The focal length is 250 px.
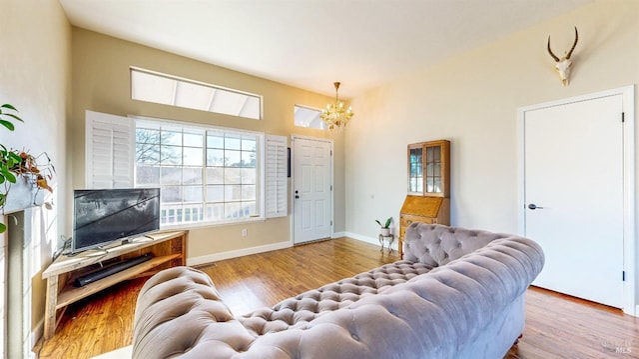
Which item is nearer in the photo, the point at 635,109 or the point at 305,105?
the point at 635,109

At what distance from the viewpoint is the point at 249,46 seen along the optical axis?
11.1 feet

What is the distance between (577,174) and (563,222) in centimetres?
54

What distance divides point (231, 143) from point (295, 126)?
1.26 meters

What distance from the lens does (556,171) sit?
2.86 meters

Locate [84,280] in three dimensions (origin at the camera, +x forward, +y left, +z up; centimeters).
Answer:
(244, 225, -97)

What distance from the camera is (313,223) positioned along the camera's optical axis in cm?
514

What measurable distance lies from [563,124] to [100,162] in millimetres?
5321

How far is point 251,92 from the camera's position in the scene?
170 inches

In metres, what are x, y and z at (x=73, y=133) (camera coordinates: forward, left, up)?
(2.96, 2.87, 0.53)

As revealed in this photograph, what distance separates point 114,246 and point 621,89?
5306mm

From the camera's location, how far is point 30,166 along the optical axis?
5.16 ft

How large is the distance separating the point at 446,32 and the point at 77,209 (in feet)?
14.5

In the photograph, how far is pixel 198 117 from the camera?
382 centimetres

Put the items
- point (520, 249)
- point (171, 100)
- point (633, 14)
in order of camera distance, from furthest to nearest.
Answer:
point (171, 100) > point (633, 14) > point (520, 249)

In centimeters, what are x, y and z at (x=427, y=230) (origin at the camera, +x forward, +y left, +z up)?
(239, -102, -48)

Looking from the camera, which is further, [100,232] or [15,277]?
[100,232]

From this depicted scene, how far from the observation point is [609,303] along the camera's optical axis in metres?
2.52

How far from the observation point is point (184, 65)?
147 inches

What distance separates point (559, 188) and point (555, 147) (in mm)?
461

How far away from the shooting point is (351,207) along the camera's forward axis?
18.2 feet

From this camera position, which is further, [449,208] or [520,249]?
[449,208]

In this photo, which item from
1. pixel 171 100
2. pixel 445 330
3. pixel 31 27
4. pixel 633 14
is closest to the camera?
pixel 445 330
